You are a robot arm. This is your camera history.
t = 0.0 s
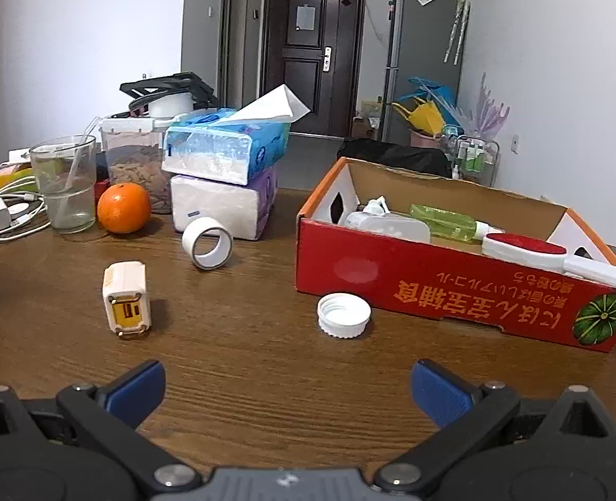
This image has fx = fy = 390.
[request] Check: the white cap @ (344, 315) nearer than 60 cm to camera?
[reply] Yes.
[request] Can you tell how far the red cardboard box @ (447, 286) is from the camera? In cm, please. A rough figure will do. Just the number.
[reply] 30
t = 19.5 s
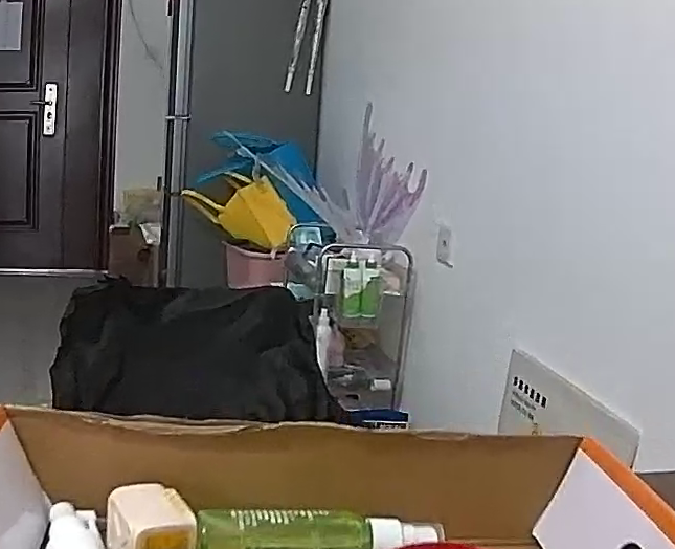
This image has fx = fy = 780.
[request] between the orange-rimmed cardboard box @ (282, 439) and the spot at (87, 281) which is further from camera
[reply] spot at (87, 281)
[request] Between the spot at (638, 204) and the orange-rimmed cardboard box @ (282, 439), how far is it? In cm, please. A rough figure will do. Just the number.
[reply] 94
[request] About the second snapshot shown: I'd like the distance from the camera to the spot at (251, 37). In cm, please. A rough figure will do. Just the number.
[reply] 284
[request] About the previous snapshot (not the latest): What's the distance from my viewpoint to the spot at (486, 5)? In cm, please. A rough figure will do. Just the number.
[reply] 196
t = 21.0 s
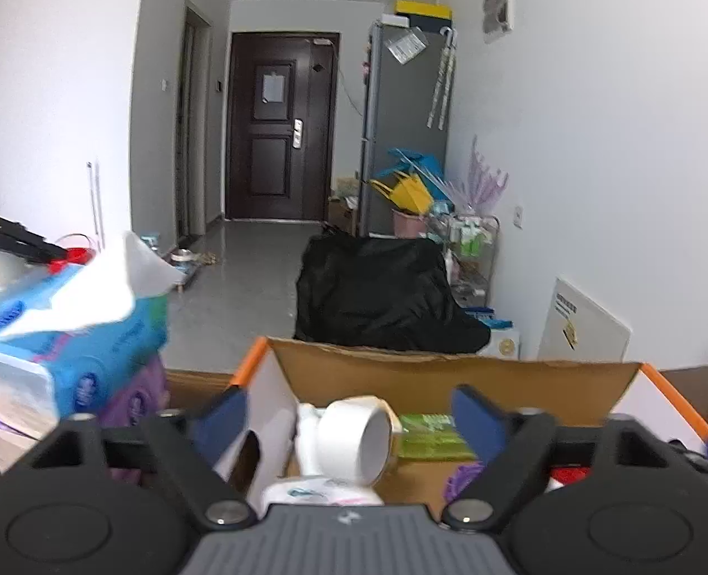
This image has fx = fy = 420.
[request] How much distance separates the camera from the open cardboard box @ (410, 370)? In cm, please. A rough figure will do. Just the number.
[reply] 31
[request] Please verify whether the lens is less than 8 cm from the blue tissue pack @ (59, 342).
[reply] No.
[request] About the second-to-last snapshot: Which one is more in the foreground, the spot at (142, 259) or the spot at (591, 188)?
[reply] spot at (591, 188)
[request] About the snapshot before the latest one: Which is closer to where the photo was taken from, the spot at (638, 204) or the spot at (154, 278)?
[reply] spot at (638, 204)
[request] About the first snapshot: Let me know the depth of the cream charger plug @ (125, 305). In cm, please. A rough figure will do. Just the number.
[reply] 26
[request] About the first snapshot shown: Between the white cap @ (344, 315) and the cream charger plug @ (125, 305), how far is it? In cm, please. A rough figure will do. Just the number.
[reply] 16
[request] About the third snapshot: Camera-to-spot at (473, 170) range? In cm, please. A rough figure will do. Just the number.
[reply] 216
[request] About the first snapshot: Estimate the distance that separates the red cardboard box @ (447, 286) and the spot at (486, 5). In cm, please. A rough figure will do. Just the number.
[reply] 257
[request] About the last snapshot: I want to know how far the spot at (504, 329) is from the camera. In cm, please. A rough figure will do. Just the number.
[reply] 156
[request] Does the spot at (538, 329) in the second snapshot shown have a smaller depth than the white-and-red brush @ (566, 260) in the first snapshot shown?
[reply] No.
